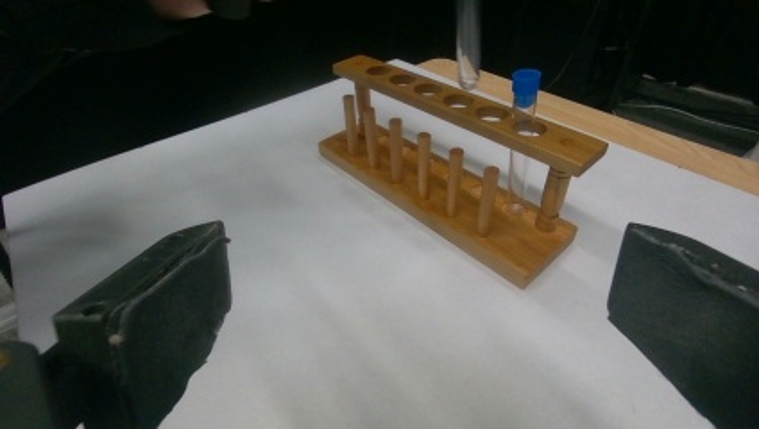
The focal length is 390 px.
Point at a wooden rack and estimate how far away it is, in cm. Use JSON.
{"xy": [453, 199], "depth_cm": 28.9}
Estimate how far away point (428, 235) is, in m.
0.309
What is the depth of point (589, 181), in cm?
34.8
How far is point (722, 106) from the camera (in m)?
1.666
